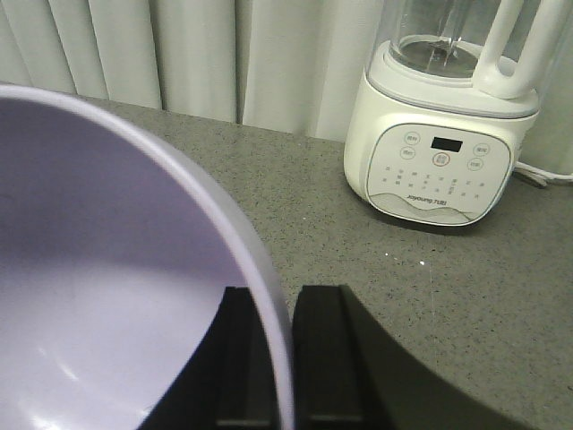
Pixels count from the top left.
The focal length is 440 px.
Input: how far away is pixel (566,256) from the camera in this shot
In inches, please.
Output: 21.9 inches.
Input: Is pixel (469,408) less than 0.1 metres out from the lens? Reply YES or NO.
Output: YES.
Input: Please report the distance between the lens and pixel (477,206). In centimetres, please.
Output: 52.6 centimetres.
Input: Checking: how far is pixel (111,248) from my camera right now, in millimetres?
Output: 149 millimetres.
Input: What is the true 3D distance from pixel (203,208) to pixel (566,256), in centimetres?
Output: 59.6 centimetres.
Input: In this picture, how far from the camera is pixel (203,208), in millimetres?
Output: 89 millimetres.
